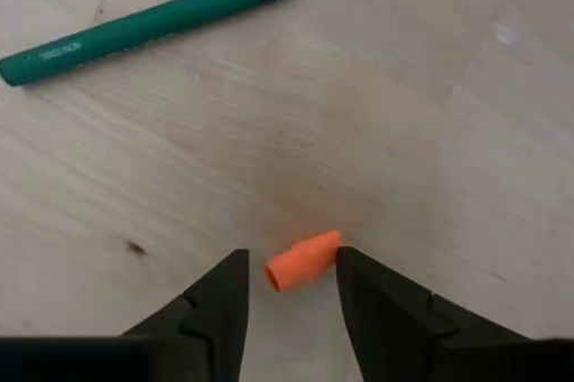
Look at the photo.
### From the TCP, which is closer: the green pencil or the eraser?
The eraser

